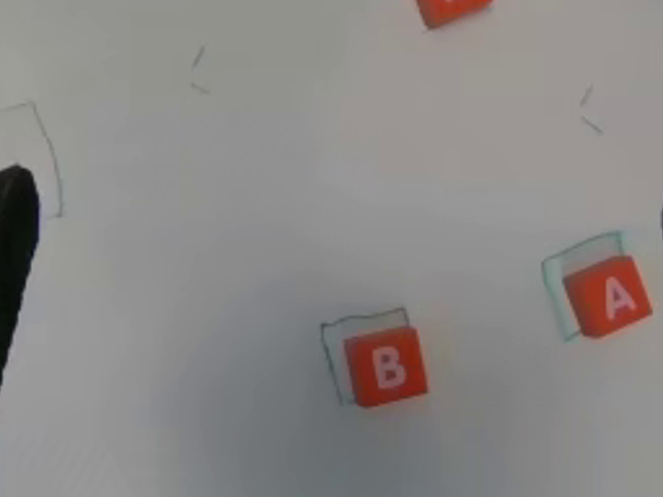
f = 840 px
**Suppose two grippers wait at opposite side edges of the image. Which one, right or left, has the longer reach to the orange-red block at column 602, row 286?
1. left
2. right**
1

**Which direction of camera yaw, left or right, would bring the orange-red block at column 602, row 286 closer to the middle of the image?
1. right
2. left**
1

